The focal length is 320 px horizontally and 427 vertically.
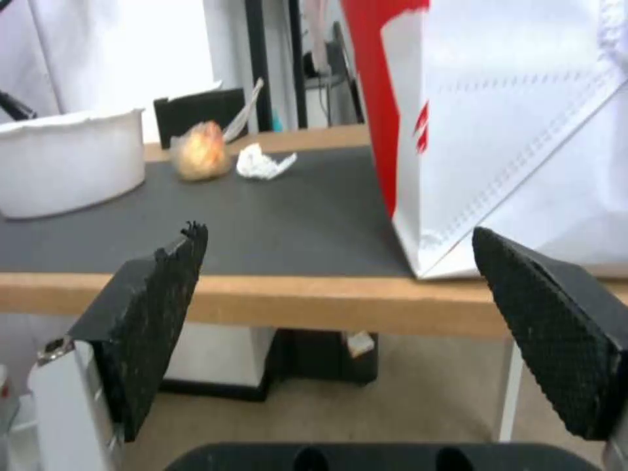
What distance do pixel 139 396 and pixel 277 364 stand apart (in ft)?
4.338

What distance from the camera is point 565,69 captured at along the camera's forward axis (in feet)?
0.590

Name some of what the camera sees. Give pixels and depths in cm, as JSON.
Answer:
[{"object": "crumpled white tissue", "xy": [263, 161], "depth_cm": 49.5}, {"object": "takeout bag", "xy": [517, 131], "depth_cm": 19.2}]

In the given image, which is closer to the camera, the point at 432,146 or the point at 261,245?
the point at 432,146

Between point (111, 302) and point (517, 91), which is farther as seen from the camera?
point (517, 91)

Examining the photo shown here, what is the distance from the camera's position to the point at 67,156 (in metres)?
0.417

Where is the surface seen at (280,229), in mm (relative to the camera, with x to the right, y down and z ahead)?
(-36, -4, 327)

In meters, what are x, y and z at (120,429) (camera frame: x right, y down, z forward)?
(-0.049, 0.036, 0.079)

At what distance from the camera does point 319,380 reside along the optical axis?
128.5 cm

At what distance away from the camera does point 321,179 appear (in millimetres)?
458

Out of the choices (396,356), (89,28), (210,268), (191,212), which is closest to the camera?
(210,268)

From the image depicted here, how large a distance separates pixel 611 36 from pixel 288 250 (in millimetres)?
235

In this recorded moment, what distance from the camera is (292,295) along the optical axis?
232mm

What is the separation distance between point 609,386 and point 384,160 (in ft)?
0.637

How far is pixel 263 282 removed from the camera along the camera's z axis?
248mm

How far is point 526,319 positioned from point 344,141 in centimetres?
64.3

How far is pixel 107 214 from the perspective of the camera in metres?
0.430

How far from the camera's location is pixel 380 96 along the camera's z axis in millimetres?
239
